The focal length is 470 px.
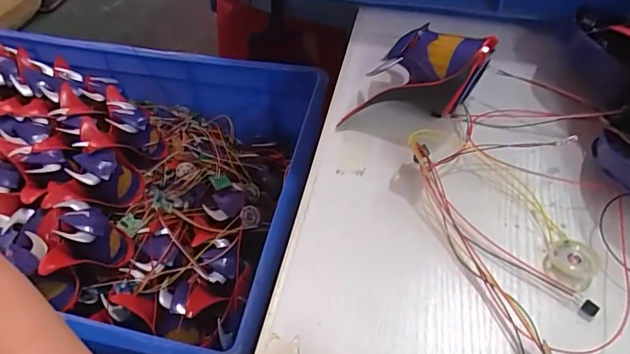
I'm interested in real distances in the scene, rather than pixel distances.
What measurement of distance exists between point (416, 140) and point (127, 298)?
0.35 metres

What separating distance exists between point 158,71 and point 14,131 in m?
0.20

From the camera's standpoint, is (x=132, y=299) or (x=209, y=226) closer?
(x=132, y=299)

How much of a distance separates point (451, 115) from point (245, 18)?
79.3 centimetres

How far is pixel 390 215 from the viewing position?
1.002 ft

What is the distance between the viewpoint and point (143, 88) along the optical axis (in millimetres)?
689

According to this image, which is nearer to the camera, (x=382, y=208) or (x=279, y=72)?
(x=382, y=208)

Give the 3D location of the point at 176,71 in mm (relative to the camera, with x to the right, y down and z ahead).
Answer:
(-197, -150, 665)

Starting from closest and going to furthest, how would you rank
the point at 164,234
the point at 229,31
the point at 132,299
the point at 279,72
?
1. the point at 132,299
2. the point at 164,234
3. the point at 279,72
4. the point at 229,31

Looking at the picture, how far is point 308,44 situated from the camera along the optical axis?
115.0 centimetres

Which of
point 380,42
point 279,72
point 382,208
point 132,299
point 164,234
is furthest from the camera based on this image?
point 279,72

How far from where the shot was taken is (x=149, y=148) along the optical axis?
23.86 inches

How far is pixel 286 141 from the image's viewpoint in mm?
659

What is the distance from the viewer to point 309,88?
2.061 feet

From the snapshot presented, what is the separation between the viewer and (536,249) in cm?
28.1

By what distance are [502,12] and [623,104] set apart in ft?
0.47

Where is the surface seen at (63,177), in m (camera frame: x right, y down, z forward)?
(-0.288, 0.000, 0.536)

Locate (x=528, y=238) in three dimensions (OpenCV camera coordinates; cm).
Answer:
(13.0, 3.8, 28.6)

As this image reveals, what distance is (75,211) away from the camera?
503 millimetres

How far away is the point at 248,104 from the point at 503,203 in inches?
17.74

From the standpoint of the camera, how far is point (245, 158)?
63.5 cm

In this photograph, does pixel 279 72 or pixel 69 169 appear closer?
pixel 69 169

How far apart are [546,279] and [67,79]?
2.119ft
